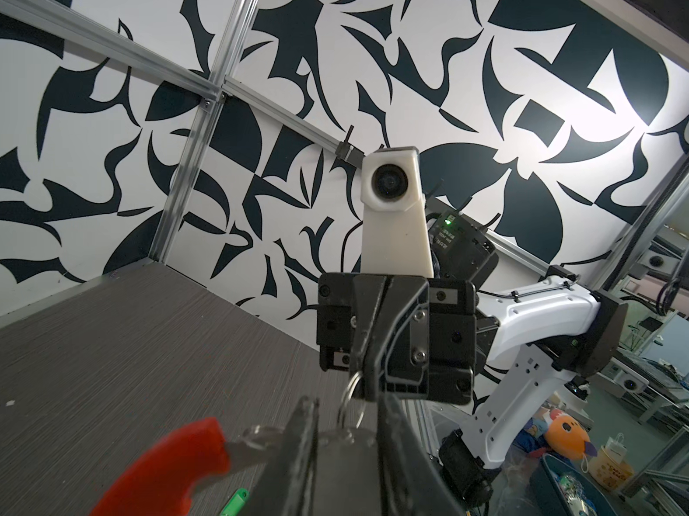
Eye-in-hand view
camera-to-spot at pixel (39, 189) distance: 43.1 centimeters
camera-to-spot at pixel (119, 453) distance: 38.3 centimeters
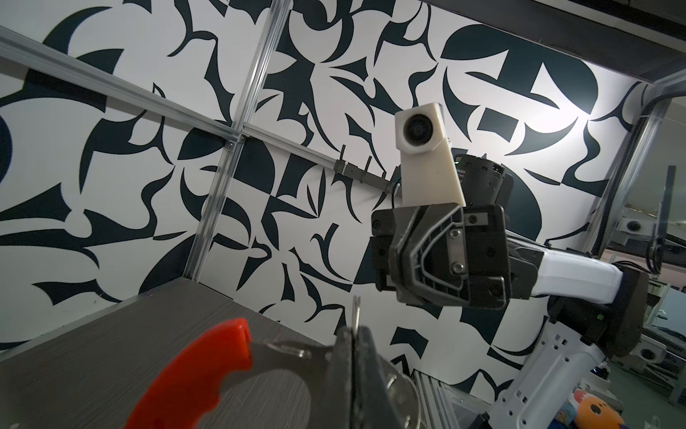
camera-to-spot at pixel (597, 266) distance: 33.2 centimeters
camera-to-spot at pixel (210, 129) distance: 59.5 centimeters
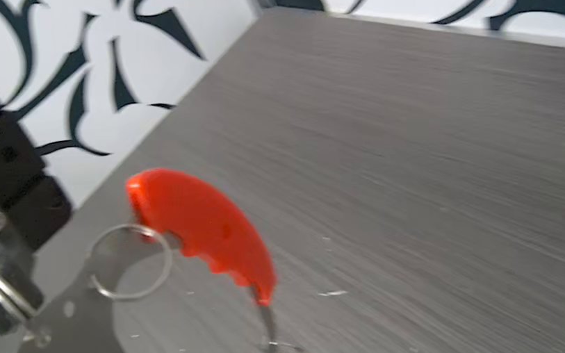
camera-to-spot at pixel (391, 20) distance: 68.4 centimeters
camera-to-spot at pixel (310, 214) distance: 49.7 centimeters
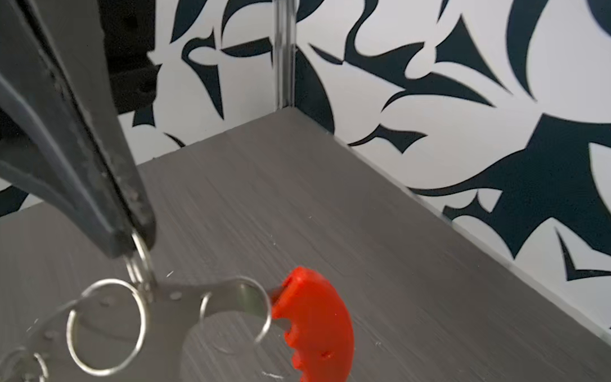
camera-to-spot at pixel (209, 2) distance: 66.8 centimeters
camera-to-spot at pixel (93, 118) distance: 9.2 centimeters
